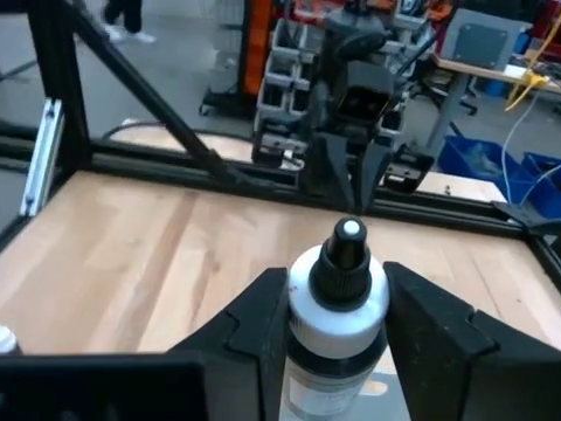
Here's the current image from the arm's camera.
Which lies at the greater depth: the round bottle near (341, 308) or the spot at (187, 263)? Use a full sentence. Answer: Of the round bottle near (341, 308) and the spot at (187, 263), the one farther from the camera is the spot at (187, 263).
What depth does the camera see the spot at (32, 260) at (cm)? Use a full sentence. Answer: The estimated depth of the spot at (32, 260) from the camera is 42.9 centimeters.
Can you tell if the spot at (120, 338) is more than 60 centimeters away from the camera? Answer yes or no. Answer: No
How far off is the spot at (237, 33) from the round bottle near (341, 308) (cm)? Use a full sentence. Answer: Between the round bottle near (341, 308) and the spot at (237, 33), the distance is 244.2 centimeters.
Which lies at the greater depth: the spot at (237, 33) or the spot at (452, 132)? Use a full sentence. Answer: Checking the spot at (237, 33) against the spot at (452, 132), the farther from the camera turns out to be the spot at (452, 132).
Distance between the spot at (32, 260) and the spot at (120, 338) please
I need it in cm. Use a full sentence. Answer: The Euclidean distance from the spot at (32, 260) to the spot at (120, 338) measures 15.1 centimeters.
Less than 5 centimeters from the camera: is that where the spot at (464, 332) is? Answer yes or no. Answer: No
